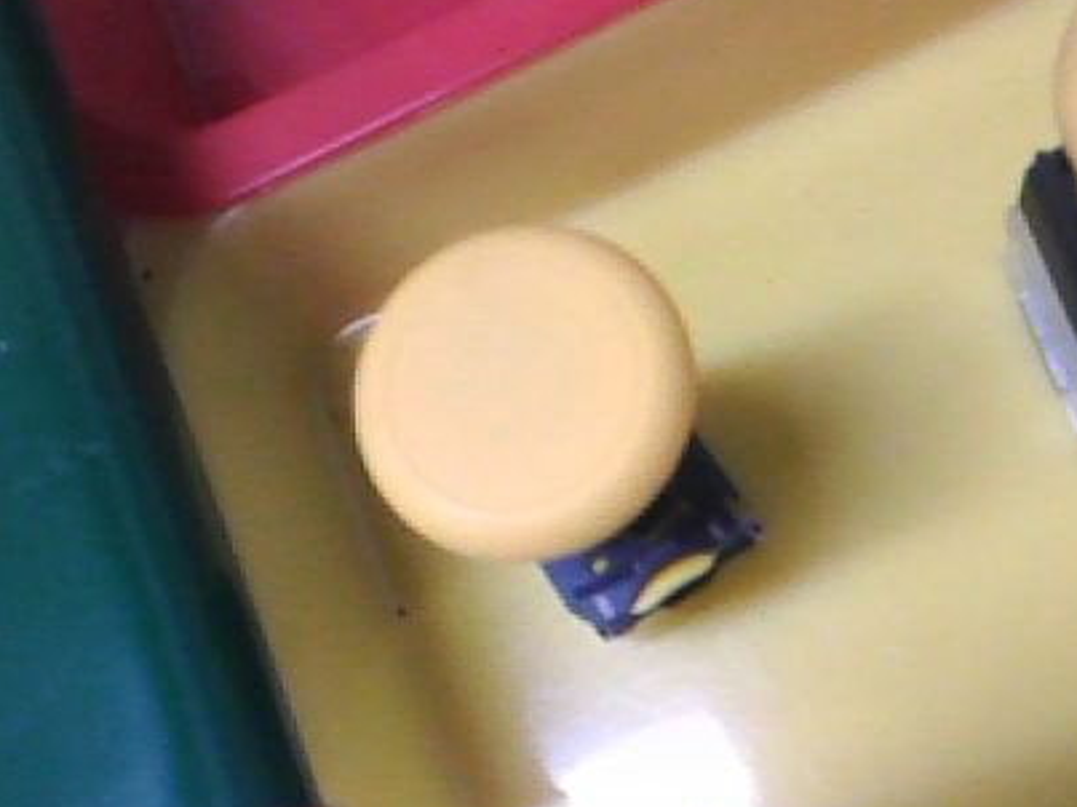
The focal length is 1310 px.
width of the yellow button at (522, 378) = 39mm
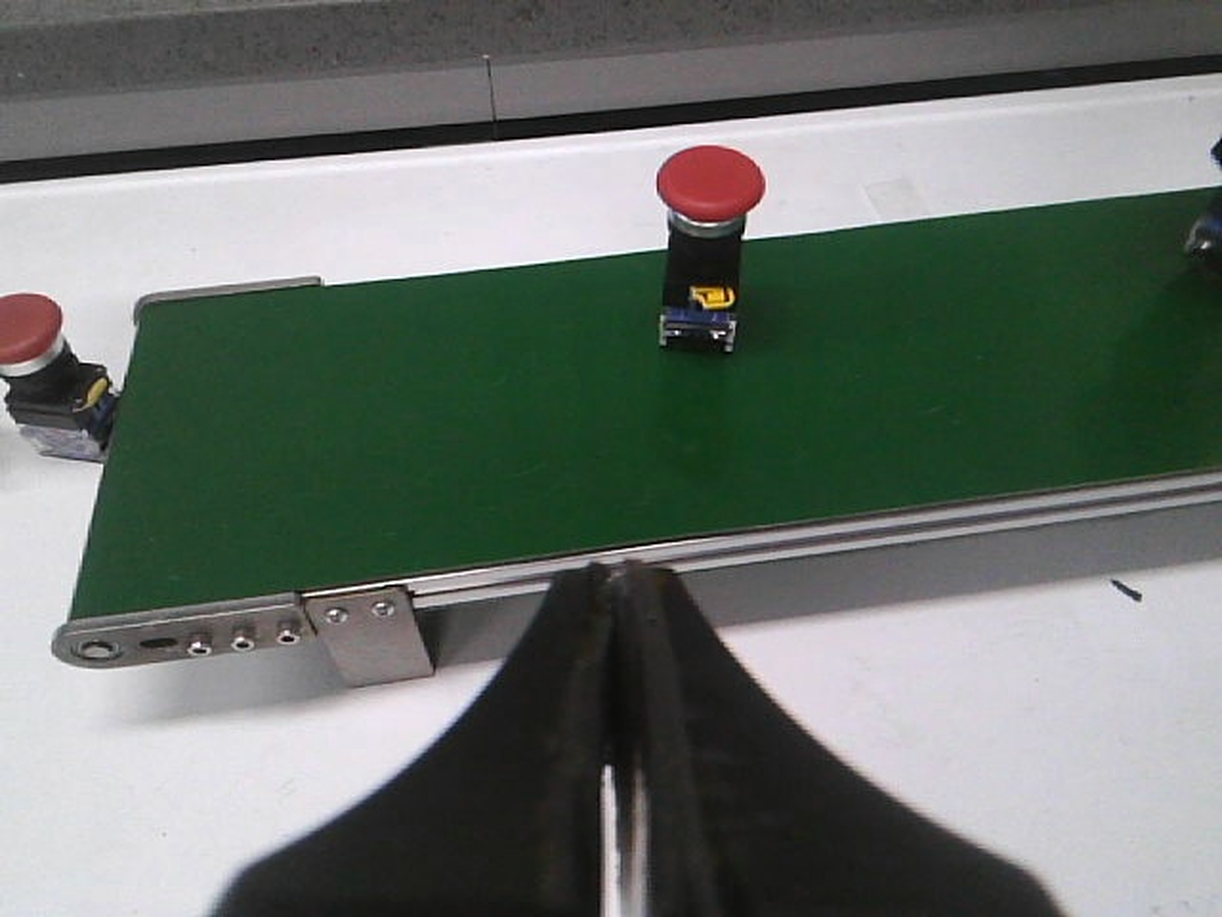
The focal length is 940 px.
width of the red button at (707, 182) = 37mm
